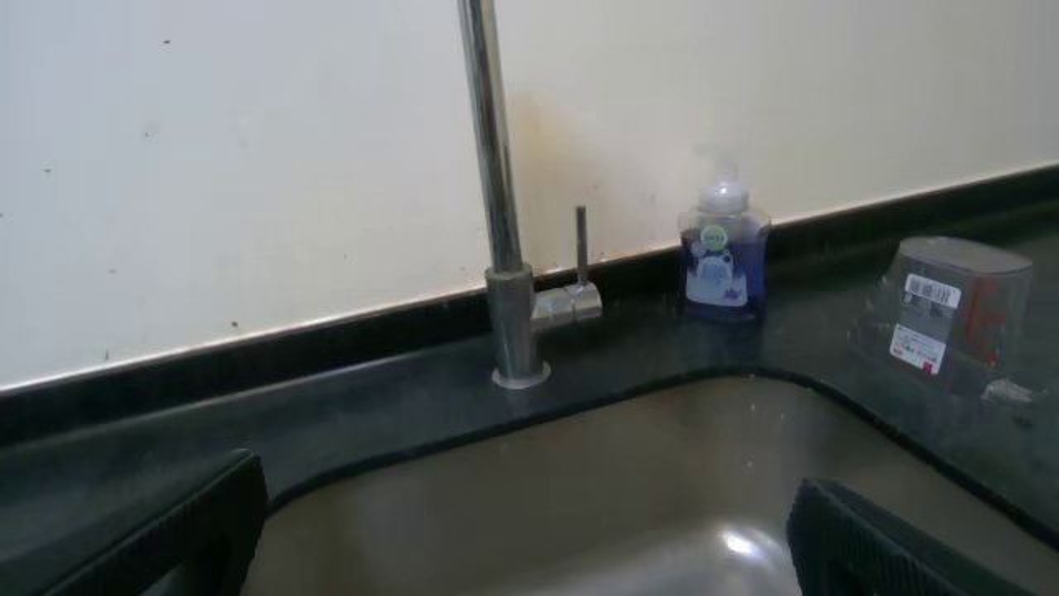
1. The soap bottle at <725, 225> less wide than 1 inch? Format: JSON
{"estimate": false}
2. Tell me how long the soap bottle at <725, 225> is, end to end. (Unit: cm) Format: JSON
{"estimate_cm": 14.8}
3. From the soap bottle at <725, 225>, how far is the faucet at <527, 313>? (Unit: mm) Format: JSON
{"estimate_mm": 202}
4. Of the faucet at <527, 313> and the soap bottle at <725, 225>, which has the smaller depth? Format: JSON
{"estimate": "faucet"}
